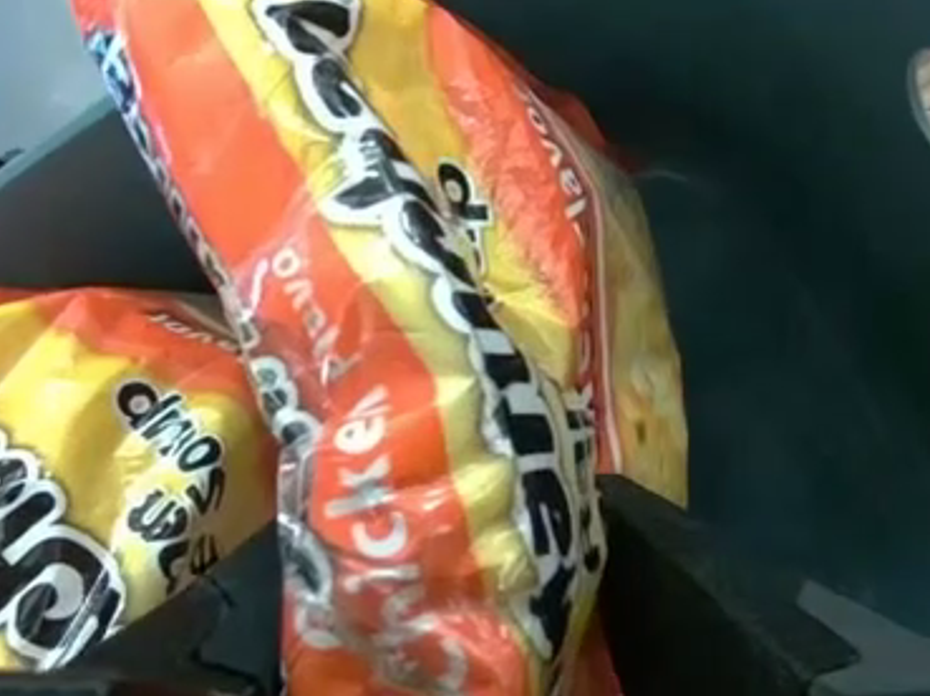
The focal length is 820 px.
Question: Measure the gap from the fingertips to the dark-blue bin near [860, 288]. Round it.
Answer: Approximately 0.09 meters

